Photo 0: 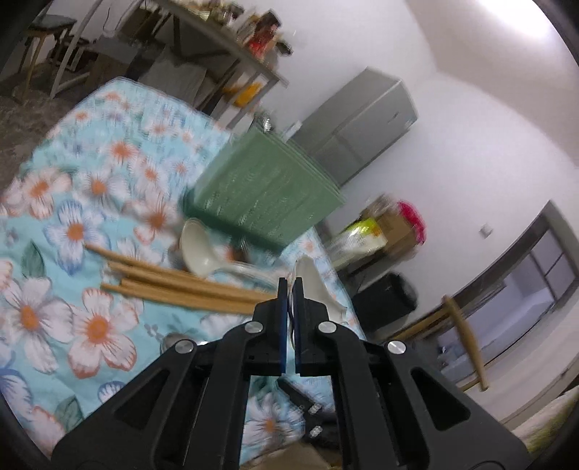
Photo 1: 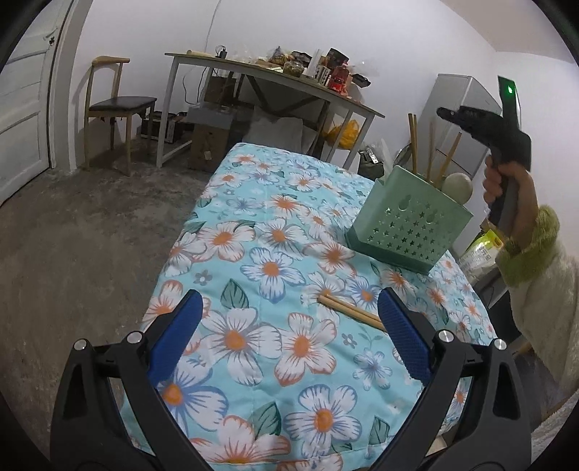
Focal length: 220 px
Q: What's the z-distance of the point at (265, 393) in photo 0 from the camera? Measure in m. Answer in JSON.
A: {"value_m": 0.16}
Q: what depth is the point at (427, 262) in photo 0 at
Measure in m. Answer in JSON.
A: {"value_m": 1.67}
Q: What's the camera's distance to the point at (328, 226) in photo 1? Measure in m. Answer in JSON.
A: {"value_m": 0.31}
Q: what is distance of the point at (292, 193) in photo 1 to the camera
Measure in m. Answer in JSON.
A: {"value_m": 0.37}
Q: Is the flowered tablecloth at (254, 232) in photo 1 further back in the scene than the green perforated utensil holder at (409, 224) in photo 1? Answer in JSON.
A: {"value": false}
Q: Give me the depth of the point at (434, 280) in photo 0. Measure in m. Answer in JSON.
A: {"value_m": 1.58}
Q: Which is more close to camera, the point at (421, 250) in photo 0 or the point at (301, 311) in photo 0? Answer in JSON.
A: {"value": "point at (301, 311) in photo 0"}
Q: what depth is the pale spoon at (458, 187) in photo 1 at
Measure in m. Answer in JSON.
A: {"value_m": 0.27}
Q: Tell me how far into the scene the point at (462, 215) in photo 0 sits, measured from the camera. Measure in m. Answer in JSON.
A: {"value_m": 1.54}
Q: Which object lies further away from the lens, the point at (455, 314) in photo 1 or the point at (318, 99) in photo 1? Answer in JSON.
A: {"value": "point at (318, 99) in photo 1"}
